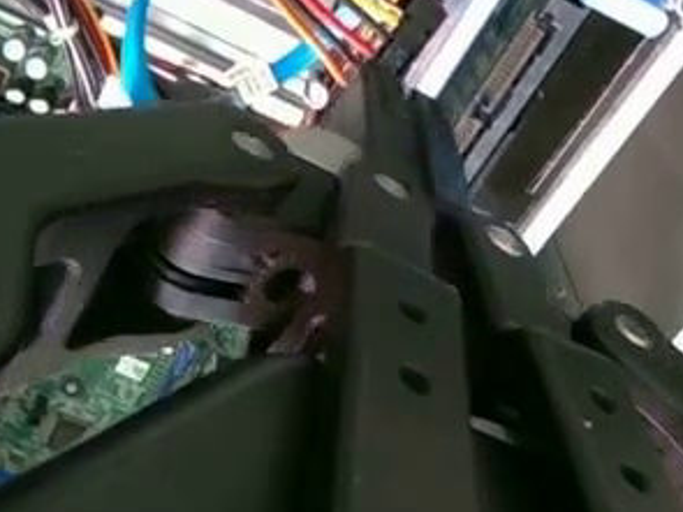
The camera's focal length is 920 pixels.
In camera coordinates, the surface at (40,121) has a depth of 9 cm.
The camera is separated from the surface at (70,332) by 10 cm.
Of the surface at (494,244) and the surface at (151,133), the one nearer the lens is the surface at (151,133).
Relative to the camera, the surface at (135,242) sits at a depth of 11 cm.
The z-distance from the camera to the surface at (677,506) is 9 cm.
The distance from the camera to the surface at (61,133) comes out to 10 cm.
